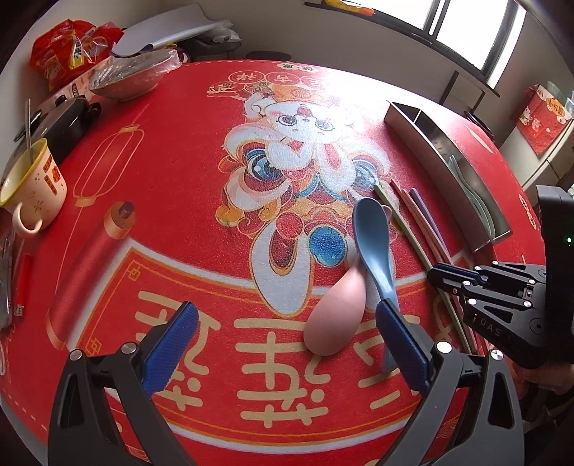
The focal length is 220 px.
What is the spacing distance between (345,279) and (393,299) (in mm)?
41

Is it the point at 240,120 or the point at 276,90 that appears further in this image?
the point at 276,90

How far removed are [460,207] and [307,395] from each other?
272 millimetres

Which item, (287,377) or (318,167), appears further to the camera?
(318,167)

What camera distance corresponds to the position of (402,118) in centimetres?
27.5

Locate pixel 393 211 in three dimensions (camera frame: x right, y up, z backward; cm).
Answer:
(11.5, 2.9, -21.5)

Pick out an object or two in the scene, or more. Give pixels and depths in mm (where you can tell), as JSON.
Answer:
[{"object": "black case", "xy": [66, 125]}, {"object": "cream mug", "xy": [34, 186]}, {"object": "blue spoon", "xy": [373, 247], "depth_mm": 172}, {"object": "pink spoon", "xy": [335, 315], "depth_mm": 143}]

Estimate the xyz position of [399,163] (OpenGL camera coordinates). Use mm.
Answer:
(157, 104, -263)

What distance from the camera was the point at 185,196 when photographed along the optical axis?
0.20m

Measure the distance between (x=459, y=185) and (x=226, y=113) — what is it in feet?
1.07

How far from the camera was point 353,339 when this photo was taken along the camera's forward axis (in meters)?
0.15

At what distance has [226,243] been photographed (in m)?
0.18

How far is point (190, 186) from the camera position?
0.665 ft

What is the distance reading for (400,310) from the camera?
0.17 metres

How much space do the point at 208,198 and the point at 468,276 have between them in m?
0.25

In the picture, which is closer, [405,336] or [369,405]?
[405,336]

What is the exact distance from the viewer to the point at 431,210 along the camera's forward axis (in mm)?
230

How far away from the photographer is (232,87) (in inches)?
12.54
